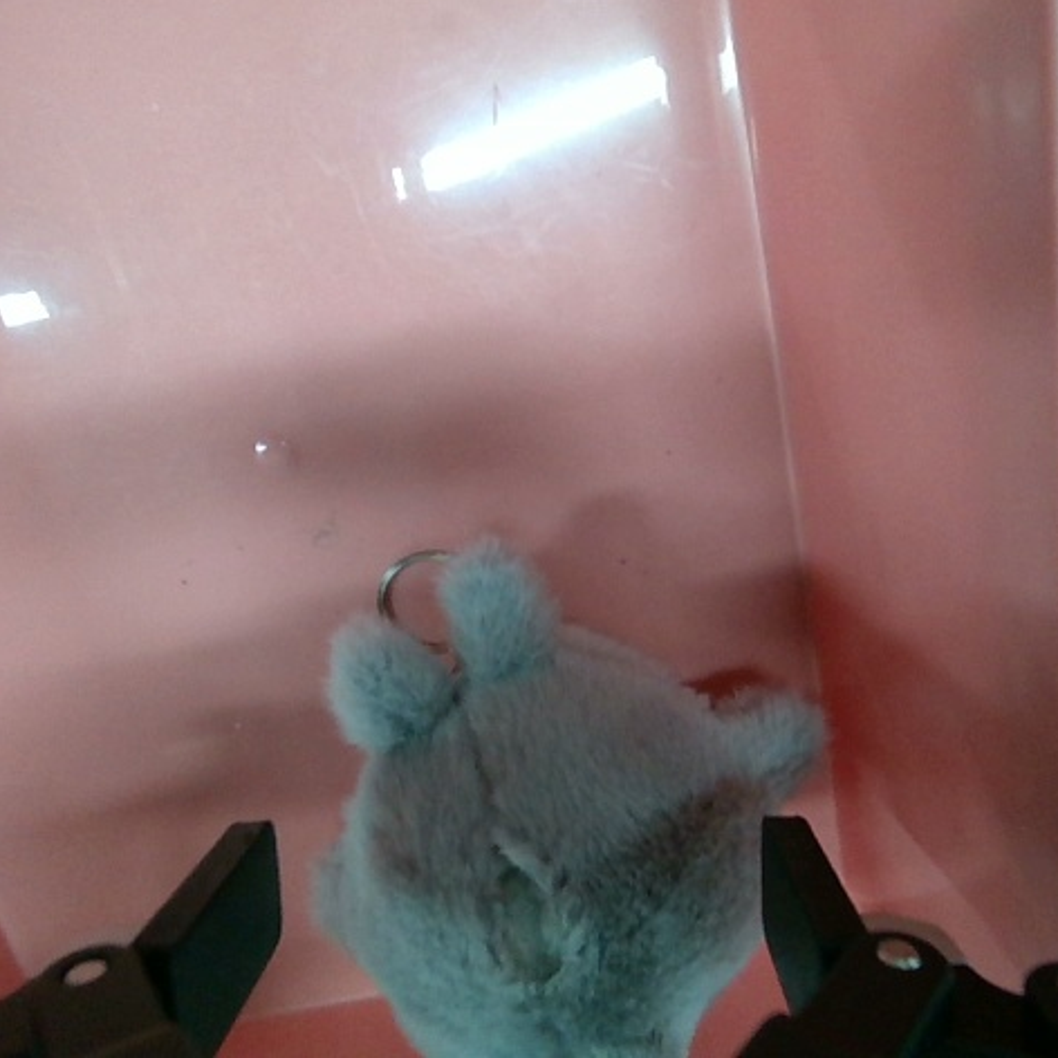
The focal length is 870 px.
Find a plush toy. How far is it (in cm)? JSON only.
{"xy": [539, 877], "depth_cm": 14.4}
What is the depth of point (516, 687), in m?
0.16
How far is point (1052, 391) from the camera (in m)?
0.10
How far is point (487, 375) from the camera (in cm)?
18.6
